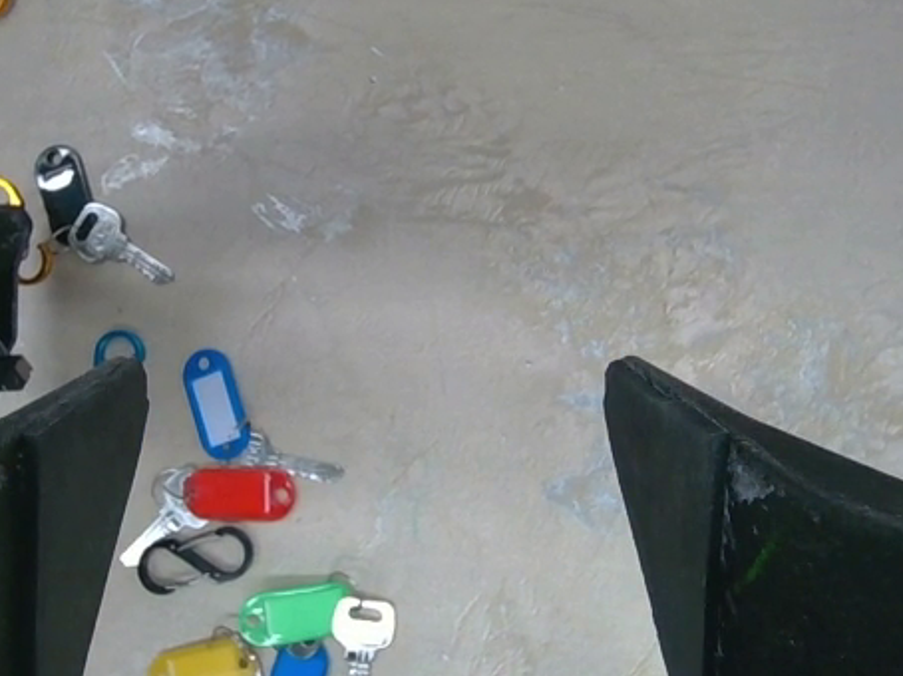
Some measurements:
[request] Is the 5 centimeters finger gap too small to fit the green key?
[reply] No.
[request] Say right or left: which way should the green key move to be centred horizontally in this photo?
[reply] Right.
